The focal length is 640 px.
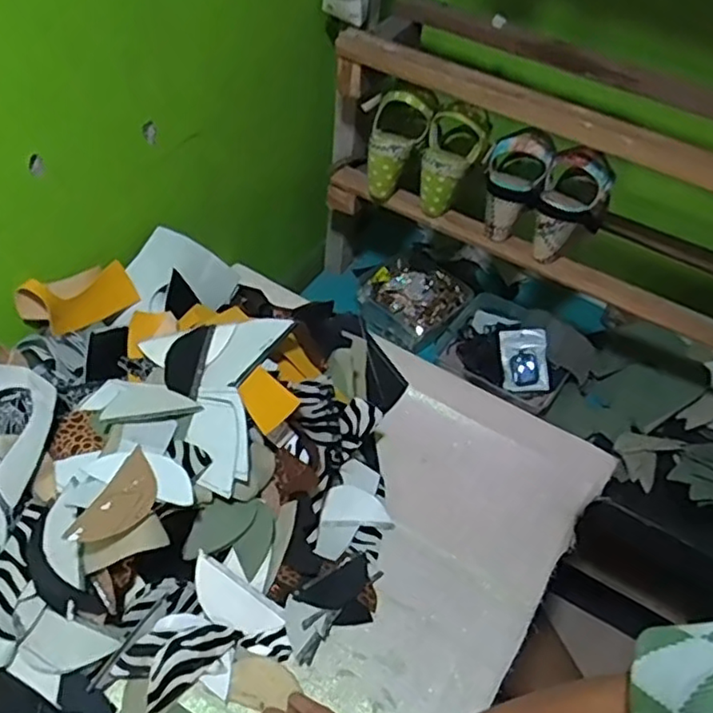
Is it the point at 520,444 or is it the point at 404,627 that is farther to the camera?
the point at 520,444

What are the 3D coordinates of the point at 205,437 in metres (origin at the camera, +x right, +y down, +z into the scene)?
(-0.156, 0.084, 0.649)

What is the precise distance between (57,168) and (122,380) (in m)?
0.219

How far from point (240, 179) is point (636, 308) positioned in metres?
0.571

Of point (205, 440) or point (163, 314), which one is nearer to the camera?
point (205, 440)

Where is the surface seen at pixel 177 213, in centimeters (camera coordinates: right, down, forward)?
(-22.5, -17.7, 81.0)

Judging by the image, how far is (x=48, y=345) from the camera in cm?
66.8

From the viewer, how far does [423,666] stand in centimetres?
63.6

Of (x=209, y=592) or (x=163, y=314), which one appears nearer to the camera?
(x=209, y=592)

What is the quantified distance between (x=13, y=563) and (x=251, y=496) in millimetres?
235

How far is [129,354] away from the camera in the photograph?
2.330 ft

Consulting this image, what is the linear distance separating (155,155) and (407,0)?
45.2 cm

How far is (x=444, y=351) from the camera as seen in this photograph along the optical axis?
104.9cm

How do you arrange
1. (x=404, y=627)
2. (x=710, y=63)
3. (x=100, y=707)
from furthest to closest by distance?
(x=710, y=63)
(x=404, y=627)
(x=100, y=707)

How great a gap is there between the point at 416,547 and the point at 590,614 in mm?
909

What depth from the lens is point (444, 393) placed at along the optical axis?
0.866 metres

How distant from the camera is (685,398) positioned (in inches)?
40.08

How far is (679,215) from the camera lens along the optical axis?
1032 millimetres

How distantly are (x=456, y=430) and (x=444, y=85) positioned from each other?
42.4 cm

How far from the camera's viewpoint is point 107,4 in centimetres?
60.8

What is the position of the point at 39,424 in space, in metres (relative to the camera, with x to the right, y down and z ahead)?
(-0.319, 0.068, 0.629)

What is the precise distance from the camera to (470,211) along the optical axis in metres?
0.993

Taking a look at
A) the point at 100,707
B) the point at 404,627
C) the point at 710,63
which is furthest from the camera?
the point at 710,63
